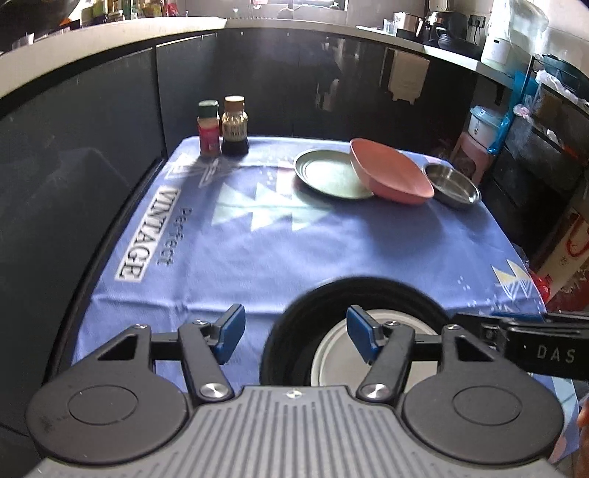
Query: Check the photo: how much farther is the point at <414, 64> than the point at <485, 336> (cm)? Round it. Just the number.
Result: 93
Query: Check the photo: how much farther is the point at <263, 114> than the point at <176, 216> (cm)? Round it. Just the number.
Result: 108
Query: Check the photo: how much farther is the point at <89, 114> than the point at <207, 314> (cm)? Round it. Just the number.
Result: 8
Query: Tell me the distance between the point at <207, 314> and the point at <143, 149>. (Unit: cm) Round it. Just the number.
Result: 52
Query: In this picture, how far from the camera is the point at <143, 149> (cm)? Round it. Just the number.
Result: 57
